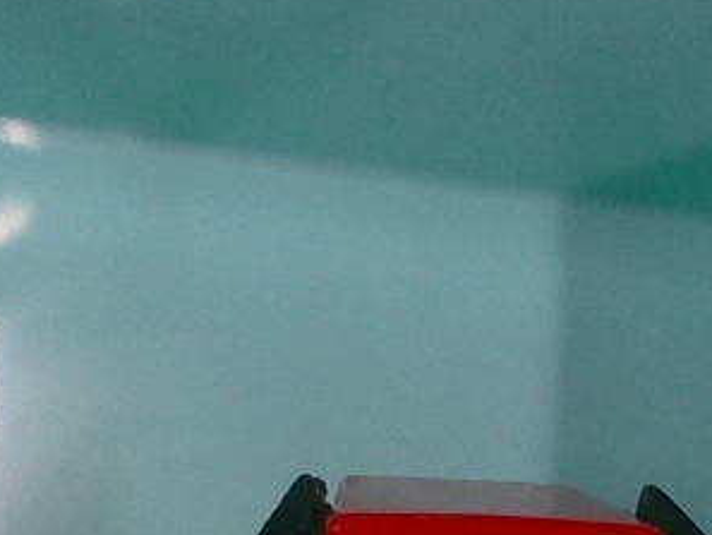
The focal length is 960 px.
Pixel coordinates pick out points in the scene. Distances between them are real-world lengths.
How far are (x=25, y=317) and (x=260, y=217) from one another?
6.2 cm

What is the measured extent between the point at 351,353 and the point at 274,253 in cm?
3.3

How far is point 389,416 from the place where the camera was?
22.7 centimetres

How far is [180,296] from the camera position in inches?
9.39

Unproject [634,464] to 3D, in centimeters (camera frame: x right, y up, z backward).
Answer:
(6.5, -4.7, -22.3)

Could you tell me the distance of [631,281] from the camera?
24.0 cm

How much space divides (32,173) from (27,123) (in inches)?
0.62

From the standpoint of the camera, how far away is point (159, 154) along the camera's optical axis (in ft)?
0.787

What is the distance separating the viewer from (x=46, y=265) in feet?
0.791

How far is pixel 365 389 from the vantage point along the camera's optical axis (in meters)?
0.229

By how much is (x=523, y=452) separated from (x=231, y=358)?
7.3cm

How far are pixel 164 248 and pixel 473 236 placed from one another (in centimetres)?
7.8

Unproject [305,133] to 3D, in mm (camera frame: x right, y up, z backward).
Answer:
(-12, 30, -223)

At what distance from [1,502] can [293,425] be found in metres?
0.068

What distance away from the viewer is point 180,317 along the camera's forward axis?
0.775 ft

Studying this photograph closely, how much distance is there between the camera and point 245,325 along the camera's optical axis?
23.6 centimetres

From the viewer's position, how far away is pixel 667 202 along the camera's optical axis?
0.748 feet

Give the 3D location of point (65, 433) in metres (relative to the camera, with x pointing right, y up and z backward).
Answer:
(-0.068, -0.039, -0.224)
